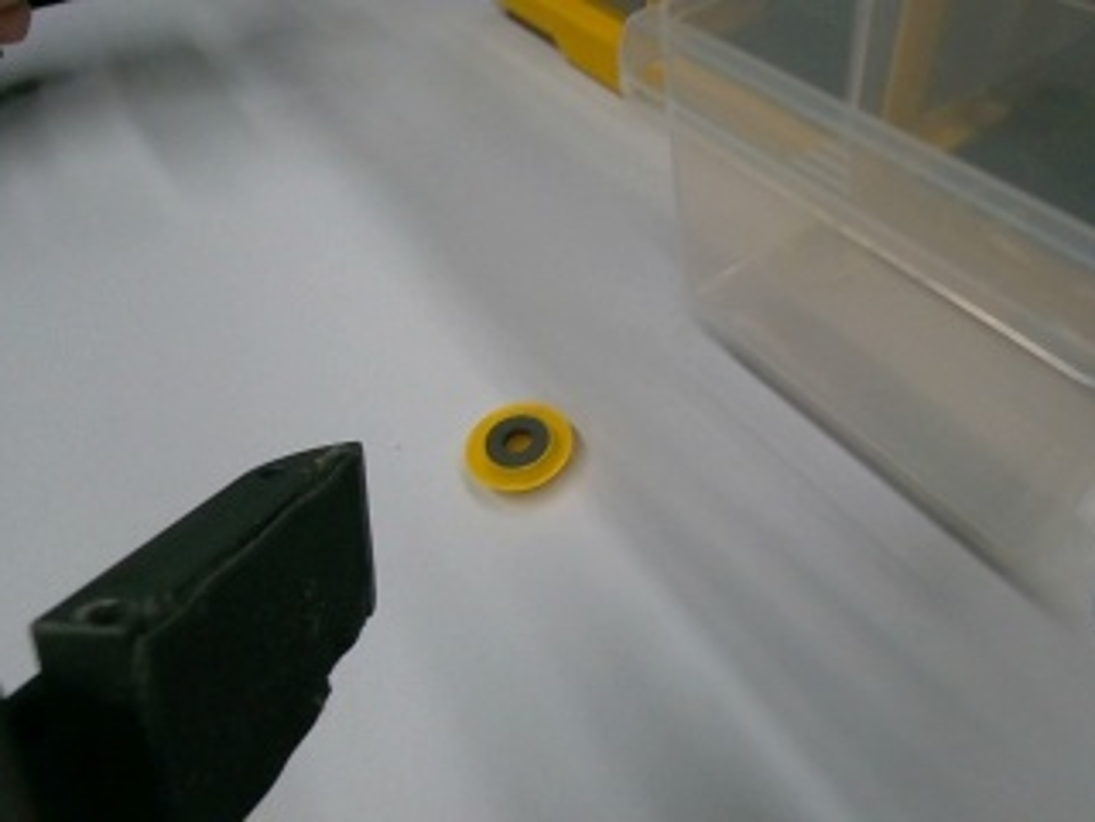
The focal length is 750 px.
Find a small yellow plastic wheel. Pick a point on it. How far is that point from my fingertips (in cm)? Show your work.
Where the fingertips would meet: at (717, 467), depth: about 11.2 cm
Small yellow plastic wheel: at (521, 436), depth: about 20.6 cm
Ahead = object depth - fingertip depth = 20.6 - 11.2 = 9.4 cm
Right of the fingertips: about -4.7 cm
Down from the fingertips: about -0.2 cm
Straight-line distance = sqrt(ahead^2 + right^2 + down^2) = sqrt(9.4^2 + (-4.7)^2 + (-0.2)^2) = 10.5 cm
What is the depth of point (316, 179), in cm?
29.7
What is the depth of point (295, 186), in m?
0.295
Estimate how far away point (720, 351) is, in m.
0.228
